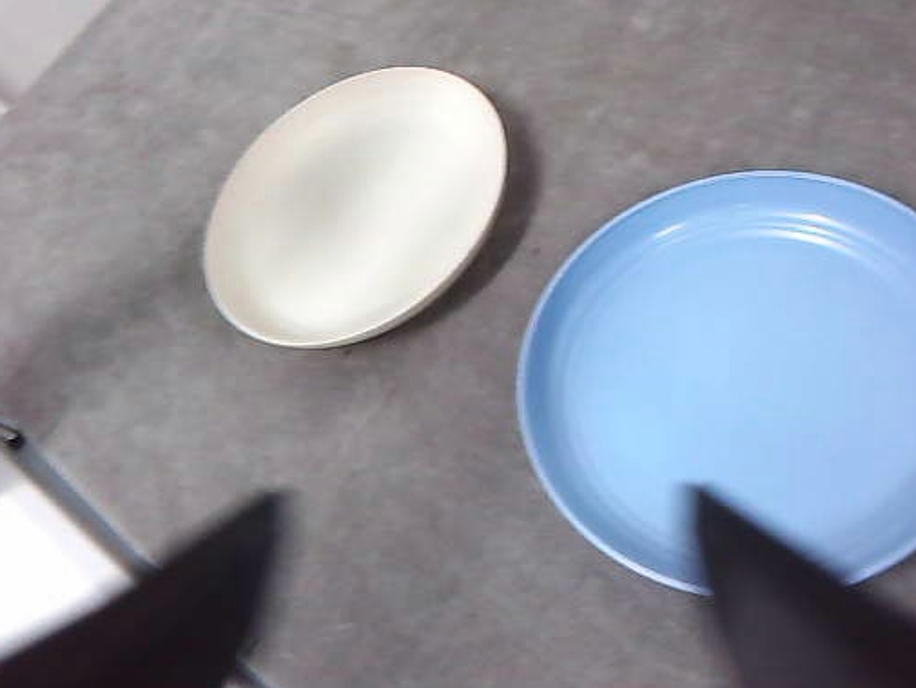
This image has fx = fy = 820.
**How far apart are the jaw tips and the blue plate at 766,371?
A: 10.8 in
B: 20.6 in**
A

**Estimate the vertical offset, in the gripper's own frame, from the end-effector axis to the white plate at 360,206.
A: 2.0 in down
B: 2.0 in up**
A

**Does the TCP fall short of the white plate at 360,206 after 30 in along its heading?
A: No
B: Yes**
A

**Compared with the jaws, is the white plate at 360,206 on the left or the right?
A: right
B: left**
B

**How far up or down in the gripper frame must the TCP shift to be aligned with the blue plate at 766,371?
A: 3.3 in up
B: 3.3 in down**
B

